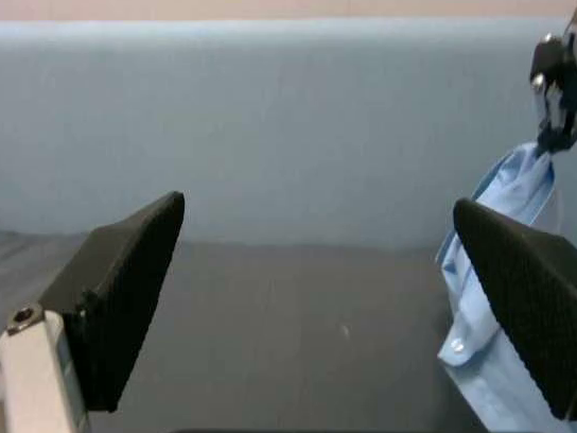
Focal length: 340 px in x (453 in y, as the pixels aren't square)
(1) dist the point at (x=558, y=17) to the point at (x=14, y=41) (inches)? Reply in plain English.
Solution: Roughly 47.2 in.
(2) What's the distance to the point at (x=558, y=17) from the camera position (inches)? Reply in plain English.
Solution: That's 29.3 in.
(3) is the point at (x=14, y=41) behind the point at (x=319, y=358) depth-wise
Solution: Yes.
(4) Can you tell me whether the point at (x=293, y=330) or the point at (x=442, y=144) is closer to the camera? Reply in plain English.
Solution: The point at (x=293, y=330).
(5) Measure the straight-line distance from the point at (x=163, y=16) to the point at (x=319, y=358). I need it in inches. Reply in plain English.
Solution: Approximately 27.4 in.
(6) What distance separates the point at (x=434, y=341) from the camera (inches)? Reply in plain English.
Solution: It's about 20.0 in away.
